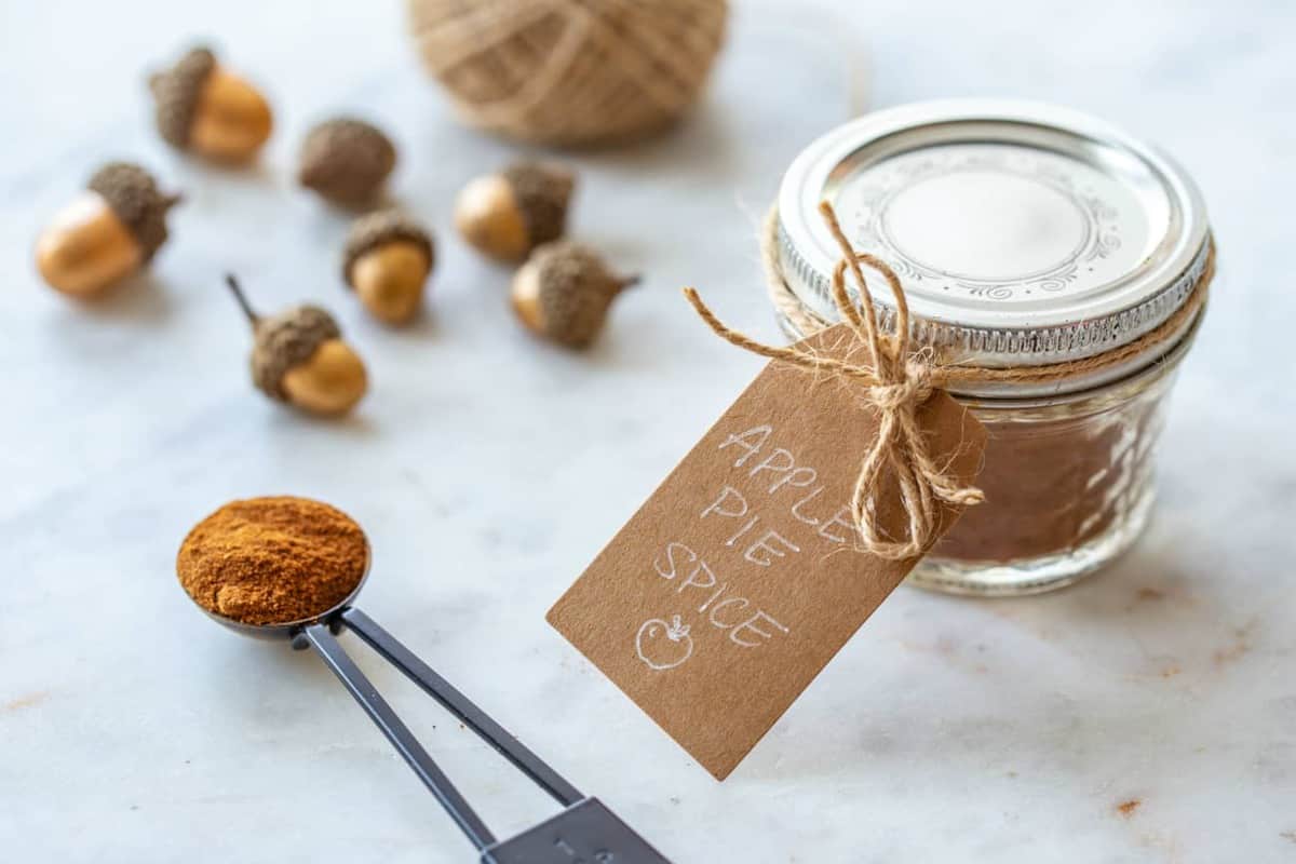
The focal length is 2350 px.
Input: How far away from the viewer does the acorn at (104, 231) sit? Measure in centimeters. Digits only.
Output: 45.8
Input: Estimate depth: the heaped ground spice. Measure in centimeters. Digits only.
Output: 37.2
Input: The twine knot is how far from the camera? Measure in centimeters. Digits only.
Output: 34.1
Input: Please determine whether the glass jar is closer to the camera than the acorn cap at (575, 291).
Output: yep
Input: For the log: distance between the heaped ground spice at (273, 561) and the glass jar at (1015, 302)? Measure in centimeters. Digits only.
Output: 12.3
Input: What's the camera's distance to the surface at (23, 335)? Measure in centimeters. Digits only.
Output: 45.6
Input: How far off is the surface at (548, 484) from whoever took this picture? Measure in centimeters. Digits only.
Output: 41.6
